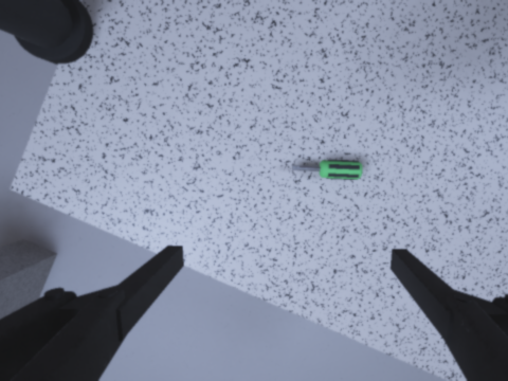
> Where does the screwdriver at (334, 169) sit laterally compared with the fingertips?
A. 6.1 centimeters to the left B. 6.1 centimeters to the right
B
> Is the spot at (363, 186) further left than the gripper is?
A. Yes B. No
B
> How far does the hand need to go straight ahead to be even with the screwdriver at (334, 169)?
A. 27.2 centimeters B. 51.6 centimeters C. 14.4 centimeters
A
